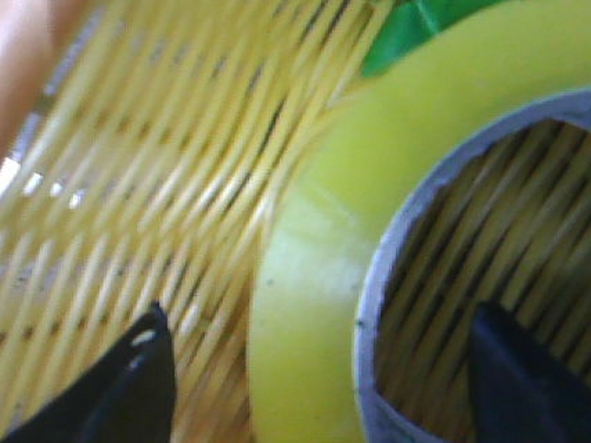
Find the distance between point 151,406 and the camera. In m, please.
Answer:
I'd say 0.096 m.
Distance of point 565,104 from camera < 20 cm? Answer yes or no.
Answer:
yes
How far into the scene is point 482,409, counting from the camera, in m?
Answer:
The camera is 0.100 m from point 482,409.
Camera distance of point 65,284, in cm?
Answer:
It's 11.8 cm away.
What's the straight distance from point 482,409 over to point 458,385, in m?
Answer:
I'd say 0.009 m.
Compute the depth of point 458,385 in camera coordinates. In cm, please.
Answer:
I'd estimate 10.8 cm.
